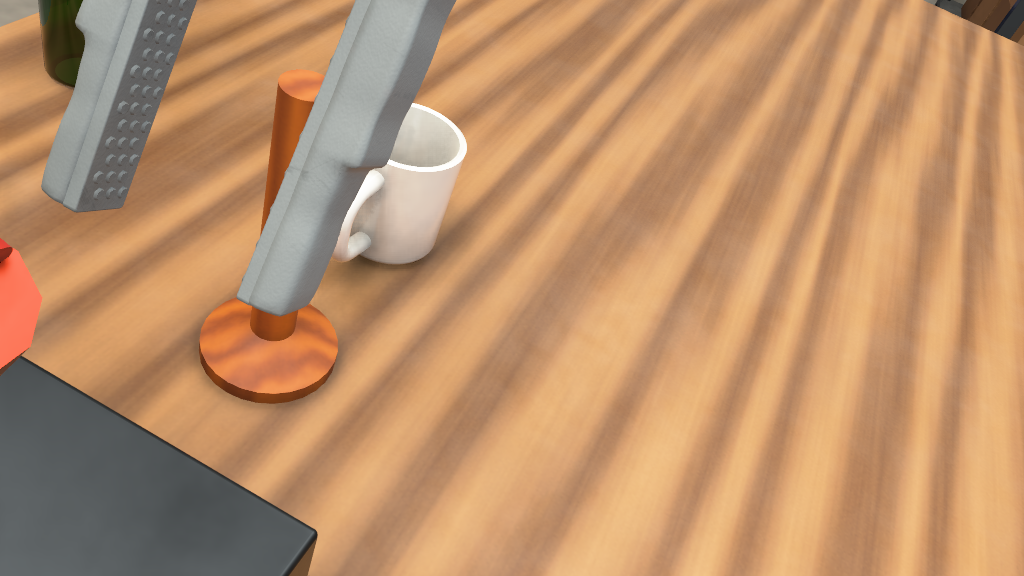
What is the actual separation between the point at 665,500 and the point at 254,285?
1.029ft

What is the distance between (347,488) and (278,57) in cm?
36.9

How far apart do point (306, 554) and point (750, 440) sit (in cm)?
31.0

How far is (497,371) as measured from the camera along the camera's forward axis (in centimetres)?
47.2

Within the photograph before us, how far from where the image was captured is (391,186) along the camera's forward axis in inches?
18.20

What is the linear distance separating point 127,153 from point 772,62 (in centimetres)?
81.2

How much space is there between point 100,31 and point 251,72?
45.2 cm

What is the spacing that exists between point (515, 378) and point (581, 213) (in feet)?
0.564

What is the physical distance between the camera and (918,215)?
2.440ft

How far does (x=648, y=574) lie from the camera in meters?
0.407

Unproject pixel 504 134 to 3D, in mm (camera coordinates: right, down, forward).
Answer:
(-6, -117, 645)

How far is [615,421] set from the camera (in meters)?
0.471

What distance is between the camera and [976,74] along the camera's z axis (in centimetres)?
104.8

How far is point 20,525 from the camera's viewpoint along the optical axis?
9.13 inches

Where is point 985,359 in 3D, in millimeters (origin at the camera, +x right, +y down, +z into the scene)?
(344, 52, 617)

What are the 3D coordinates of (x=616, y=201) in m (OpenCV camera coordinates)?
(0.077, -0.064, 0.625)

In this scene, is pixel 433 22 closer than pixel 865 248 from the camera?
Yes

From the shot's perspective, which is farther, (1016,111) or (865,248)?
(1016,111)

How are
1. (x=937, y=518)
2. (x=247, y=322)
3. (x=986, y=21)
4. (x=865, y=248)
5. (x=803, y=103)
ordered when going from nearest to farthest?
(x=247, y=322) → (x=937, y=518) → (x=865, y=248) → (x=803, y=103) → (x=986, y=21)

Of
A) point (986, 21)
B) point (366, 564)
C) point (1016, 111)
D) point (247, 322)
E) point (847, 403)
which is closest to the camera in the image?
point (366, 564)

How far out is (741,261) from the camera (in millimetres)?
616

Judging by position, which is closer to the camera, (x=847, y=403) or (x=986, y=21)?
(x=847, y=403)

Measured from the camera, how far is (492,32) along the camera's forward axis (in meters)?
0.758
